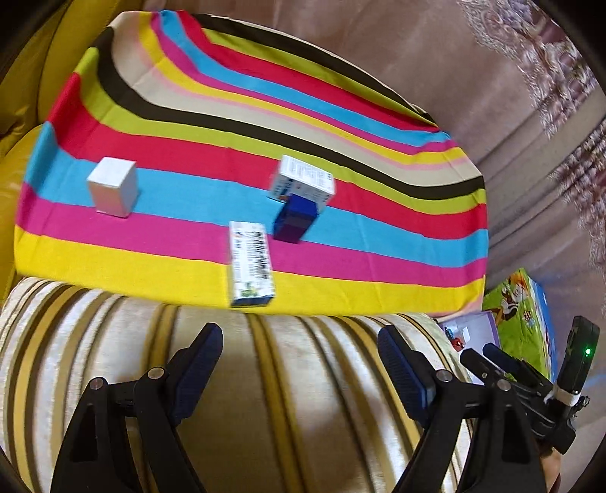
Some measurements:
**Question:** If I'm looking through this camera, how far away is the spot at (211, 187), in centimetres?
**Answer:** 23.5 cm

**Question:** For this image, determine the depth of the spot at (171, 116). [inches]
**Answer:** 10.2 in

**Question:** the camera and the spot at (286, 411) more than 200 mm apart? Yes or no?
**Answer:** no

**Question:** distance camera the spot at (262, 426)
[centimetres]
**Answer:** 9.4 cm

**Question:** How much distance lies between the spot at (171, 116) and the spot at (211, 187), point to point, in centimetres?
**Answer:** 16.4 cm

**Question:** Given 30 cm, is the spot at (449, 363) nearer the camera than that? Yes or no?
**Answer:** yes

